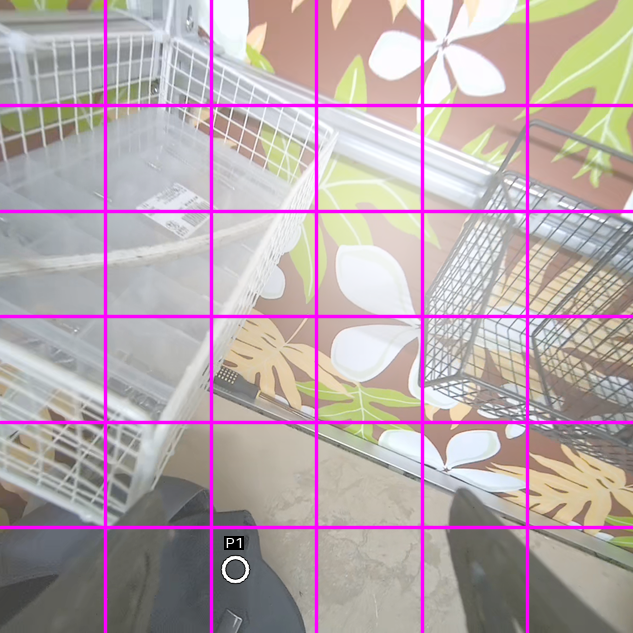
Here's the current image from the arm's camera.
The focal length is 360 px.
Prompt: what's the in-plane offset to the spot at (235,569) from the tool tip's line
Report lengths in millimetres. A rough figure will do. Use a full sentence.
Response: Getting the TCP in line with the spot at (235,569) takes 67 mm to the left and 245 mm down.

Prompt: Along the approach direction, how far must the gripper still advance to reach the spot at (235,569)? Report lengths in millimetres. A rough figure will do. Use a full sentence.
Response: Moving straight along its axis, the tool tip reaches the level of the spot at (235,569) after 121 mm.

